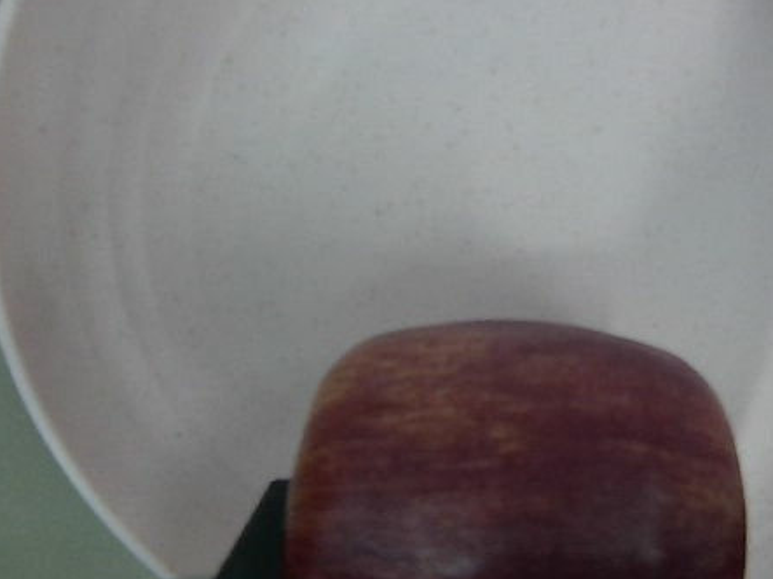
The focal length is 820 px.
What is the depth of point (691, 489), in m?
0.11
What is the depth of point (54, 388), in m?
0.15
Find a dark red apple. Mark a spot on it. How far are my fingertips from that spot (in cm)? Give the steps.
Where the fingertips would meet: at (557, 498), depth ≈ 15.9 cm
Dark red apple: at (517, 503), depth ≈ 10.4 cm
Forward = object depth - fingertip depth = 10.4 - 15.9 = -5.5 cm
Right of the fingertips ≈ -0.9 cm
Down from the fingertips ≈ -1.3 cm
Total distance = √(forward² + right² + down²) = √((-5.5)² + (-0.9)² + (-1.3)²) = 5.7 cm
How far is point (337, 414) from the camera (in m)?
0.12
